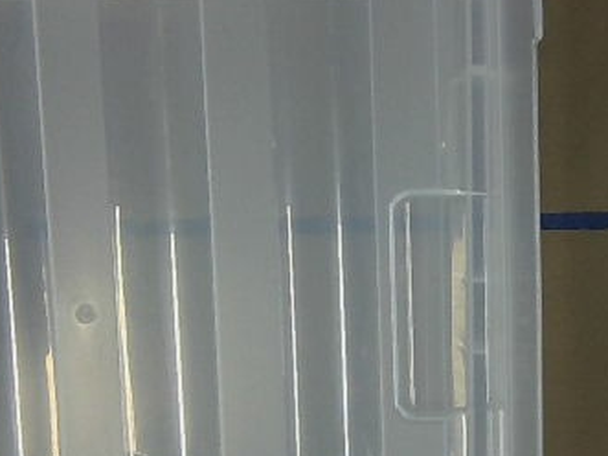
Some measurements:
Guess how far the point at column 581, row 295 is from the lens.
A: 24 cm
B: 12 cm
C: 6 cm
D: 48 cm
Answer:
D
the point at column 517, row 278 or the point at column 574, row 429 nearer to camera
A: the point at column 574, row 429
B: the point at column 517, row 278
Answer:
B
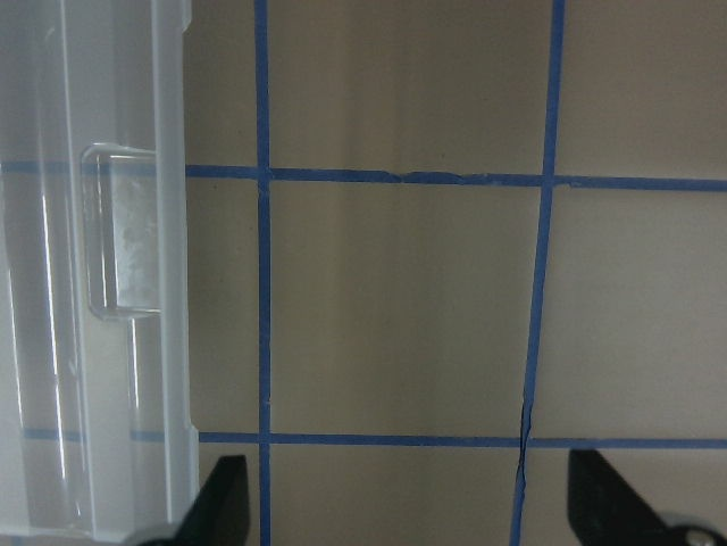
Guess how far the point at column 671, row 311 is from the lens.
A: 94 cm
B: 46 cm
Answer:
B
